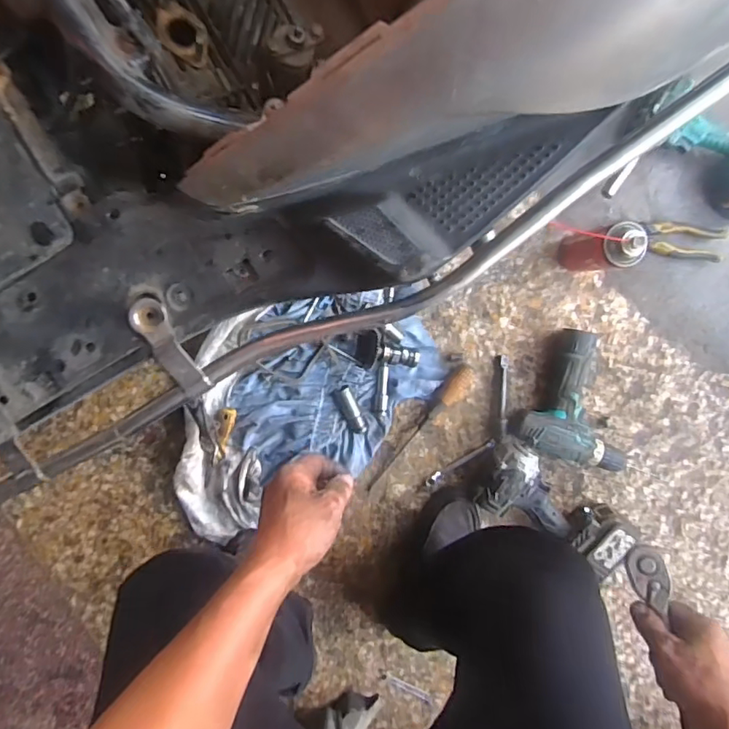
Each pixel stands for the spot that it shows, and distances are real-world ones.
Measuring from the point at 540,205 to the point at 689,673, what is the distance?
428 mm

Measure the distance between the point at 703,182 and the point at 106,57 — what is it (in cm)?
85.7

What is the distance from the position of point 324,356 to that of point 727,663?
23.14 inches

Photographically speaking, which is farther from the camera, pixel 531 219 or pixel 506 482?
pixel 506 482

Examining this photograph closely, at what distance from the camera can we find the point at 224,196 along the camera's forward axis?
0.419 meters

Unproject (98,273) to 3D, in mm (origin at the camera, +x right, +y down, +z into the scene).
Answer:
(-236, -81, 497)

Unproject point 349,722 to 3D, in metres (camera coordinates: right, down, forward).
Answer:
(-0.023, 0.554, 0.855)

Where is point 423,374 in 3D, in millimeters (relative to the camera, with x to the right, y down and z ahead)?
(91, 16, 861)

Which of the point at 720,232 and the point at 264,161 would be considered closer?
the point at 264,161

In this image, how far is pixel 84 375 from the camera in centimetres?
52.7

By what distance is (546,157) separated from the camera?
0.411m

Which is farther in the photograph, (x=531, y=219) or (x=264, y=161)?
(x=531, y=219)

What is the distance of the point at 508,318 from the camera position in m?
0.875

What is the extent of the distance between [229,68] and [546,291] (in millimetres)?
588

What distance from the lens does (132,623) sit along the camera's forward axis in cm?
50.8

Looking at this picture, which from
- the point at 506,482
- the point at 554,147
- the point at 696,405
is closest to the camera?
the point at 554,147

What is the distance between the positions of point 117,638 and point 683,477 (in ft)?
2.818

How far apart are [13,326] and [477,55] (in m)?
0.460

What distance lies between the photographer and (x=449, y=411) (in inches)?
34.51

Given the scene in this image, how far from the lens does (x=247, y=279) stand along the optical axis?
496 millimetres

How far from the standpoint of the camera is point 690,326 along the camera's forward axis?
0.902m

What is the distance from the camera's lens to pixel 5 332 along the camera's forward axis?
1.688 ft

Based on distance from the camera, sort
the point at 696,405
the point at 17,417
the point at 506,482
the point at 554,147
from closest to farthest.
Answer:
the point at 554,147 < the point at 17,417 < the point at 506,482 < the point at 696,405
